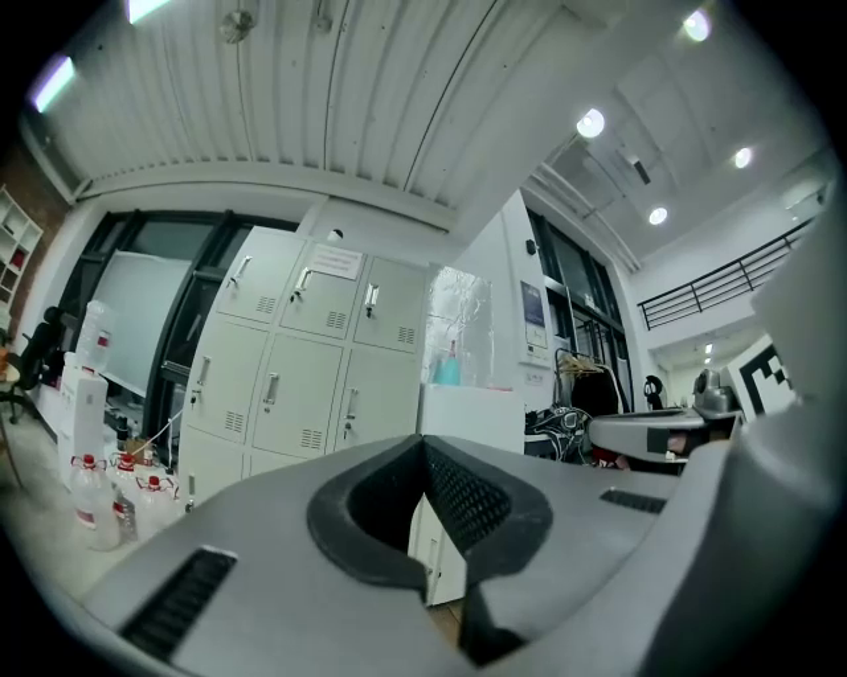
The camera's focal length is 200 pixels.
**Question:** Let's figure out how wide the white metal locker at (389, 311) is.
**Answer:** 0.239m

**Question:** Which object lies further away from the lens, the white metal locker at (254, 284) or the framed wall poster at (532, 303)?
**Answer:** The framed wall poster

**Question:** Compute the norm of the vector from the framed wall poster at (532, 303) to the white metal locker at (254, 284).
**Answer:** 2.181m

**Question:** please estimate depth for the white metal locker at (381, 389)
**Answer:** 0.733m

